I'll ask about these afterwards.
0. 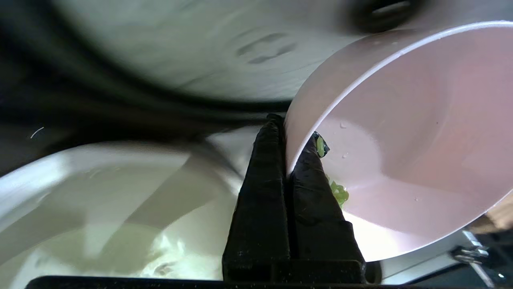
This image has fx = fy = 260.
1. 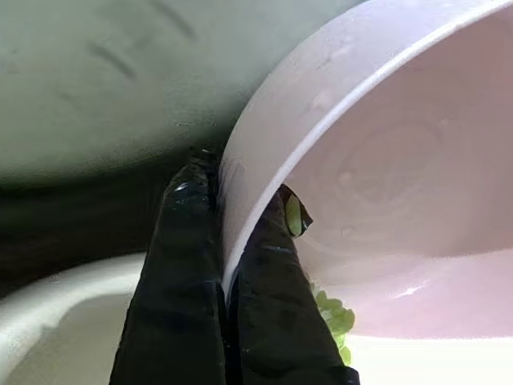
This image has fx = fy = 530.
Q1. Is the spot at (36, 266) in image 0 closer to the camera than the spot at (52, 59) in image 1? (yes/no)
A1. No

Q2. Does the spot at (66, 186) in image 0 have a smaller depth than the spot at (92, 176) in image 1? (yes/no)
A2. Yes

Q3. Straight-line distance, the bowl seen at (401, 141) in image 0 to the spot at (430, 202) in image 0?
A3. 3.8 centimetres

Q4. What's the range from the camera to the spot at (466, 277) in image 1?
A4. 17.6 centimetres

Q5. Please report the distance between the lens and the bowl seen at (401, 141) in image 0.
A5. 15.3 centimetres

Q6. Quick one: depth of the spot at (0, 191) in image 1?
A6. 16.1 centimetres

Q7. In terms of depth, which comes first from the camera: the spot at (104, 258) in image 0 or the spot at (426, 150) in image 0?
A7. The spot at (426, 150) in image 0

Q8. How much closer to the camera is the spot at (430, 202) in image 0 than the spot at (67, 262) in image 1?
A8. 7.3 centimetres

